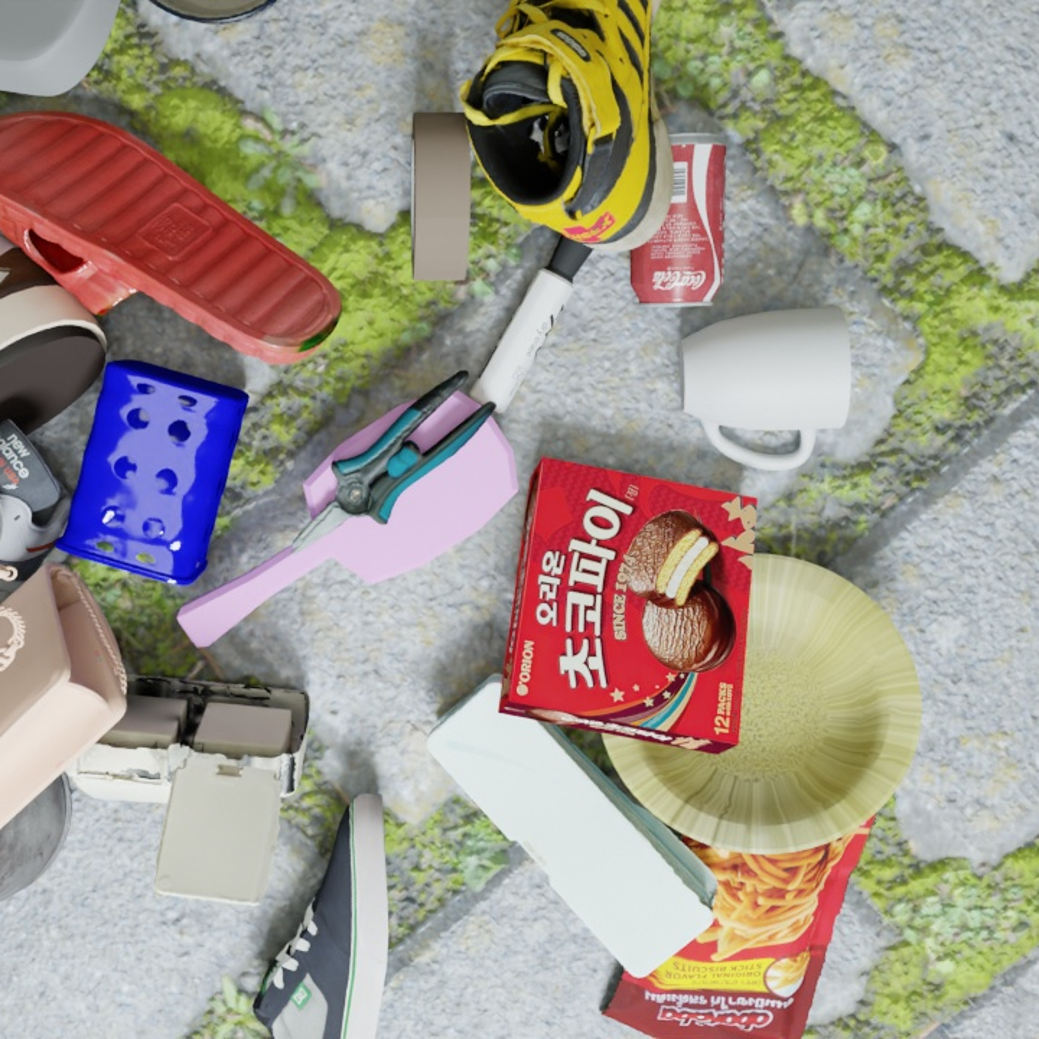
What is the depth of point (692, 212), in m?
0.750
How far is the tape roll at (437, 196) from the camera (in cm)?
75.8
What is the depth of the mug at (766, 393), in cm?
79.4
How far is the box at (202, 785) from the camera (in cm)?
78.3
